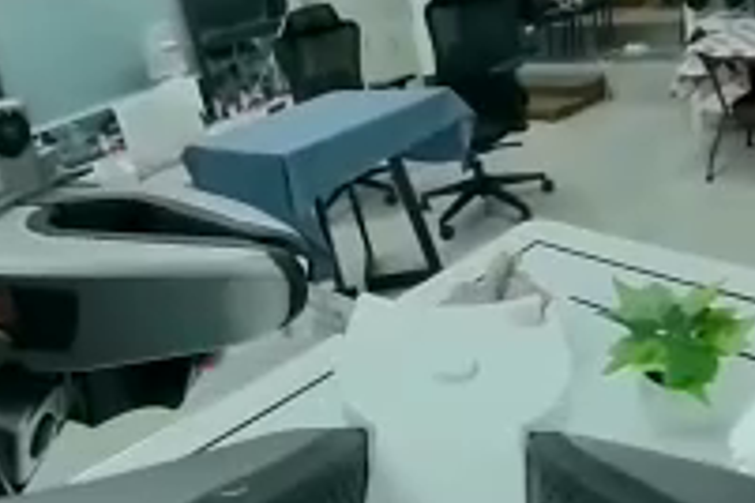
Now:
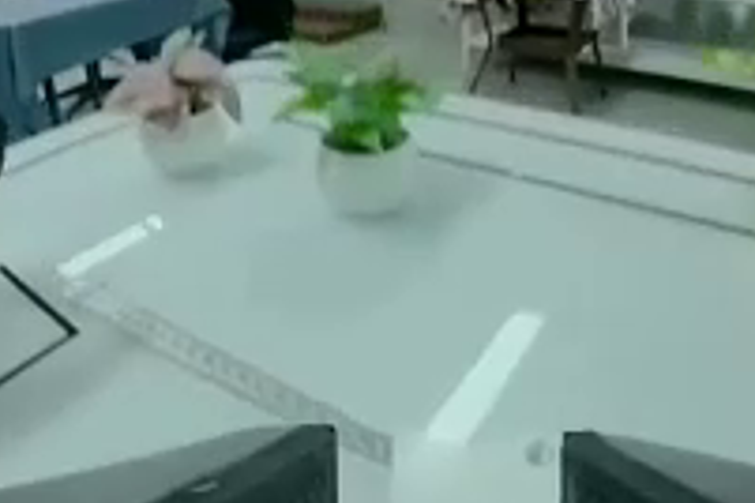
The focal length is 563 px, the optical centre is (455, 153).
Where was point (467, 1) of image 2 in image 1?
[697, 74]
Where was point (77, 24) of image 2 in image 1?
[341, 146]
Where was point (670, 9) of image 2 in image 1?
out of view
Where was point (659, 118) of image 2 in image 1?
out of view
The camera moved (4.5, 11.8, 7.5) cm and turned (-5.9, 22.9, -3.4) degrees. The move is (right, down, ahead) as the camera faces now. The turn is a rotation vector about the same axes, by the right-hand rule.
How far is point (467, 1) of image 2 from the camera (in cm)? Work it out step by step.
Match in image 1: (697, 74)
Lens distortion: too large to triangulate
Depth ≈ 251.5 cm
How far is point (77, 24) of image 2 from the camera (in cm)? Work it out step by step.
Match in image 1: (341, 146)
Lens distortion: too large to triangulate
Depth ≈ 128.9 cm
